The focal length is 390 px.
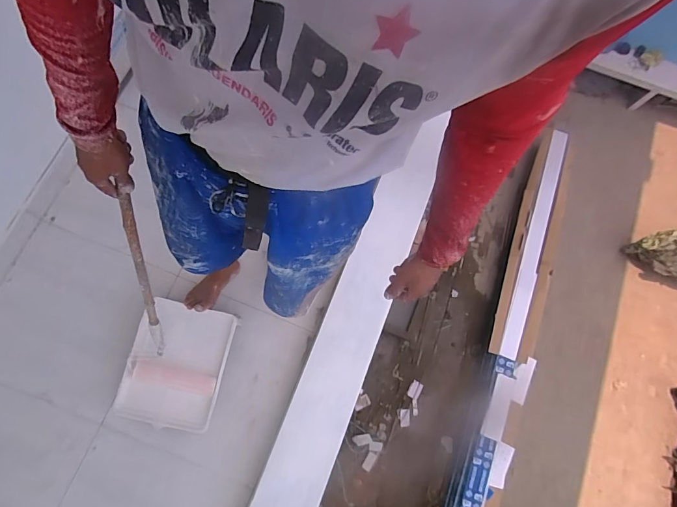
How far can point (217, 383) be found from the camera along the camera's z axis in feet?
3.69

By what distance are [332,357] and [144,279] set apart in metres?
0.60

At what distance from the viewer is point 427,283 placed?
0.63 meters

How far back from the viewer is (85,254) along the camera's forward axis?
4.271 feet

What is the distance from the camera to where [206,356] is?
1142 mm

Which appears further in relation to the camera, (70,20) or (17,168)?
(17,168)

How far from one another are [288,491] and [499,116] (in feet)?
3.46

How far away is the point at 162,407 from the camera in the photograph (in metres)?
1.07

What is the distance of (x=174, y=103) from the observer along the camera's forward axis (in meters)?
0.34

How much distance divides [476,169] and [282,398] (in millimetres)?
1025

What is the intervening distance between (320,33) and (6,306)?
142.8 centimetres

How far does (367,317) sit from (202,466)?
644 millimetres

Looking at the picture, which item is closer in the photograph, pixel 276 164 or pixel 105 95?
pixel 276 164

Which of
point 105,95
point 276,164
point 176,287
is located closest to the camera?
point 276,164

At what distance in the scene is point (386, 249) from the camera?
4.227 feet

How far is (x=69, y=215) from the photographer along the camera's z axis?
1284 mm

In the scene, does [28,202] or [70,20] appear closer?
[70,20]

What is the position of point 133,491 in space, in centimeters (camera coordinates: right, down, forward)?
(-58.3, 67.4, 104.5)

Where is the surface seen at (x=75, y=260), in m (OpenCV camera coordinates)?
(-0.897, 0.023, 1.283)

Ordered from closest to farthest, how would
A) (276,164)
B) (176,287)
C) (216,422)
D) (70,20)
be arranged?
(276,164) < (70,20) < (216,422) < (176,287)

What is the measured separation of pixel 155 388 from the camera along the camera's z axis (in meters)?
1.08

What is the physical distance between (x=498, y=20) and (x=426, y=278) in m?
0.45

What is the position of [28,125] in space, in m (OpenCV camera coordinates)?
(-0.916, -0.375, 1.121)
